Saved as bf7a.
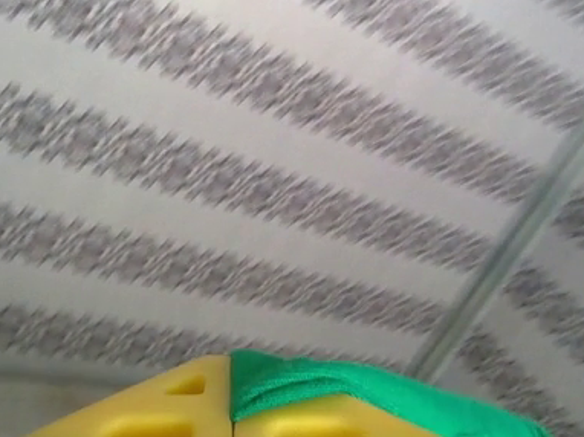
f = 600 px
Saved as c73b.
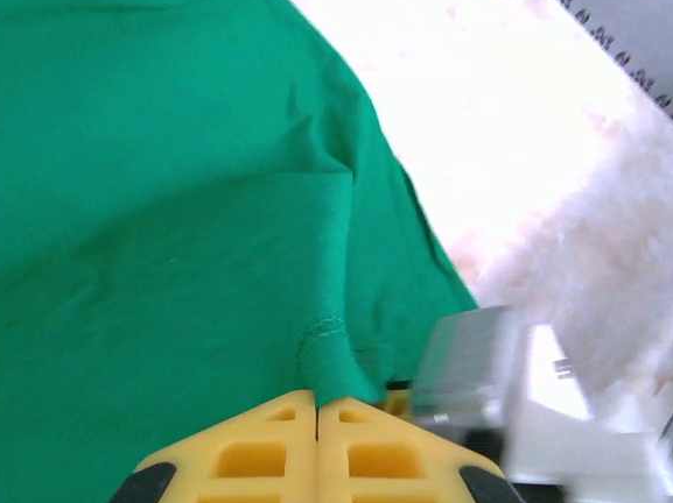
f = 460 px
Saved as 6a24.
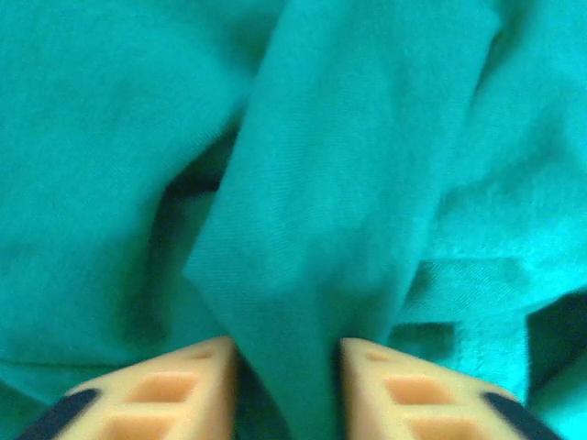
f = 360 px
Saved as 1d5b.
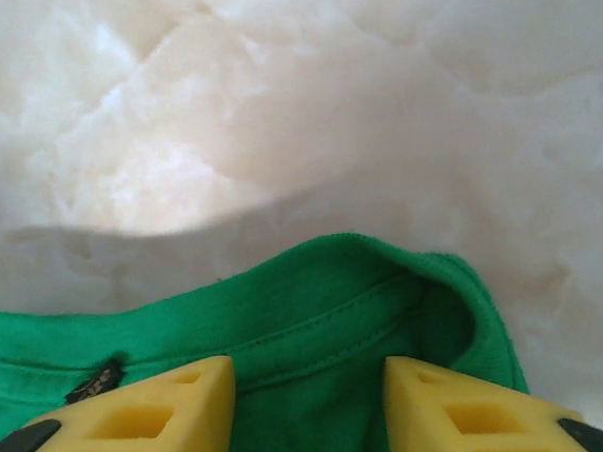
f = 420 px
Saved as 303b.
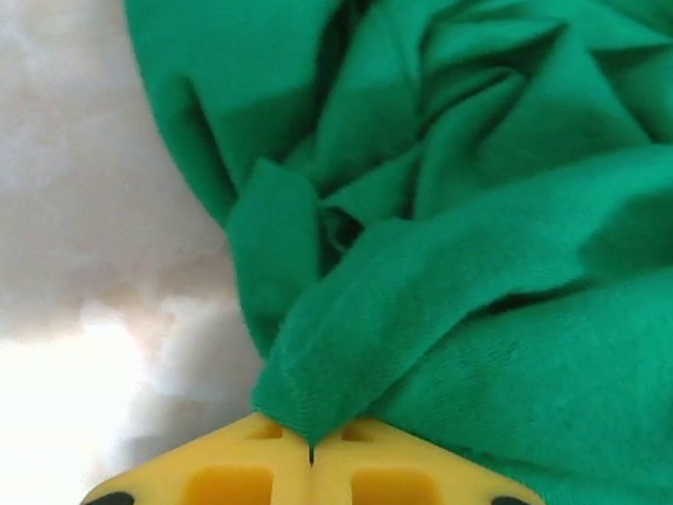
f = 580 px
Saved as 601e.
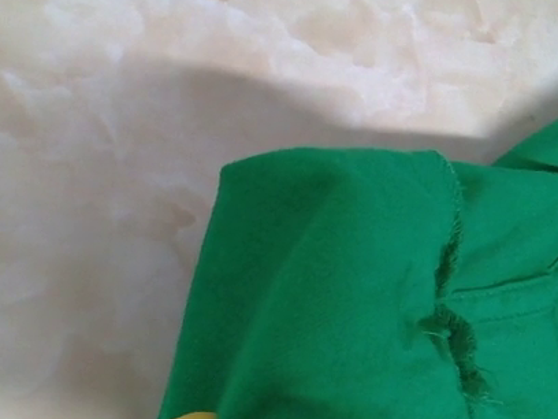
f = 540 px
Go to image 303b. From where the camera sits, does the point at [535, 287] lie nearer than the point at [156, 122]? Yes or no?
Yes
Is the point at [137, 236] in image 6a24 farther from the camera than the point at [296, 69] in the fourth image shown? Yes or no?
No
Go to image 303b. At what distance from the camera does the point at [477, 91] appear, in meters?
0.150 metres
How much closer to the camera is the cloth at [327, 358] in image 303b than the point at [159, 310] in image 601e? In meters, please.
0.073 metres
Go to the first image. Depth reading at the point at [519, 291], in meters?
0.999 metres
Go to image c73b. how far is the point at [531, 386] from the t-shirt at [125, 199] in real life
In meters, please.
0.217 metres
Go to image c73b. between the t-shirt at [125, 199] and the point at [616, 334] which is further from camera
The point at [616, 334]
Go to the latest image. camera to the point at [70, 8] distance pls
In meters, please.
0.168 metres
